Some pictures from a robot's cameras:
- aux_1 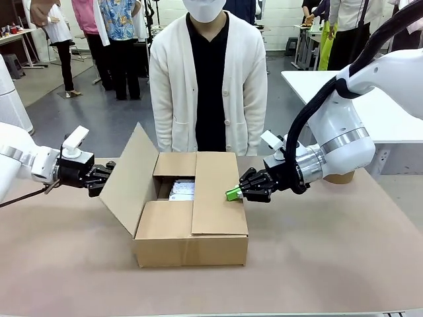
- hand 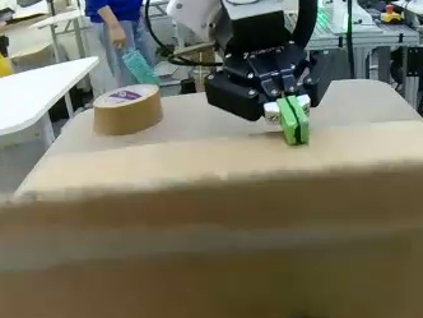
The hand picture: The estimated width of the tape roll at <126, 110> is 11.1 cm.
